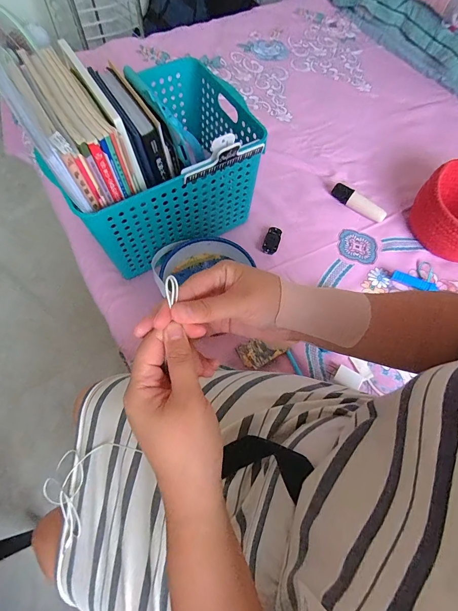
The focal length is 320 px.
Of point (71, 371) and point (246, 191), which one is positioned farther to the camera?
point (71, 371)

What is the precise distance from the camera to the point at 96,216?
1.538 feet

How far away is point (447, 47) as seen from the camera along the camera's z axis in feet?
2.991

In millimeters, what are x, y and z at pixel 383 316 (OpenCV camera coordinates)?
(167, 12, 349)

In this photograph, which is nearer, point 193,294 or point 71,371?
point 193,294

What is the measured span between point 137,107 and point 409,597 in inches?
24.28

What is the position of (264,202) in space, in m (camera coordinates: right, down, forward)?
(0.082, -0.240, 0.755)

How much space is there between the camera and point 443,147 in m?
0.861

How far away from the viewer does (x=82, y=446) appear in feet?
1.558

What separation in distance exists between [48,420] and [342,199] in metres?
1.090

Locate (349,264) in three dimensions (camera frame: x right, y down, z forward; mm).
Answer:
(258, -89, 693)

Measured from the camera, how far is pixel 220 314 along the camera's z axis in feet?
0.839

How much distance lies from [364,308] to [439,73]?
1.054 m

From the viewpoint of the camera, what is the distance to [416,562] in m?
0.188

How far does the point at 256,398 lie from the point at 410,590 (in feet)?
0.881

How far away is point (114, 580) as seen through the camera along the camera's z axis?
40.6 centimetres

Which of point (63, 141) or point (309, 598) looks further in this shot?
point (63, 141)

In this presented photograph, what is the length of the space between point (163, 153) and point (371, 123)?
2.247ft

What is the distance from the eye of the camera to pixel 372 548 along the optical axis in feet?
0.683

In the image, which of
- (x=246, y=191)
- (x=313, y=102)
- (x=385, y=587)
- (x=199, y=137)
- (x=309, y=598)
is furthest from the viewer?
(x=313, y=102)

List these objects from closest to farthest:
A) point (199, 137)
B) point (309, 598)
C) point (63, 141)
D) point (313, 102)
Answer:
1. point (309, 598)
2. point (63, 141)
3. point (199, 137)
4. point (313, 102)

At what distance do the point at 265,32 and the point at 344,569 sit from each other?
1331 mm

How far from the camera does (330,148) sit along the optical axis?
0.840 m
